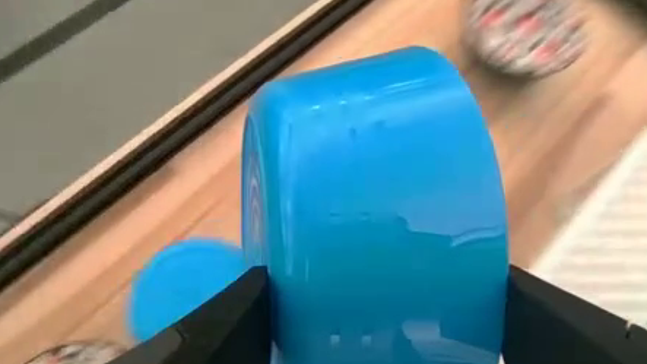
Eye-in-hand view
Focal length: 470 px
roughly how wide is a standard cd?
about 12 cm
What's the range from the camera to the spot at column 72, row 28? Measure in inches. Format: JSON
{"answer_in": 61.2}
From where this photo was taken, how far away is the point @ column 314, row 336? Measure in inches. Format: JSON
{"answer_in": 3.7}
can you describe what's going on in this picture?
a shiny blue rounded object sits between two dark gripper jaws, close to the camera. behind it is a blurry wooden surface with another blue round thing and a couple of speckled round items. there's also something white and ribbed off to the right and a grey area at the top left.
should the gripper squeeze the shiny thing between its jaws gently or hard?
gently
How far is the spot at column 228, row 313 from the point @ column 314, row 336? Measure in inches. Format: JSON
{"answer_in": 0.9}
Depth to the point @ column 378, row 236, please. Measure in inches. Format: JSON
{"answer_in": 3.7}
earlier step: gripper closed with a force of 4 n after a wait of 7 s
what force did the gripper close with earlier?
it closed with a force of 4 n.
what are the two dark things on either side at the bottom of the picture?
the gripper's jaws
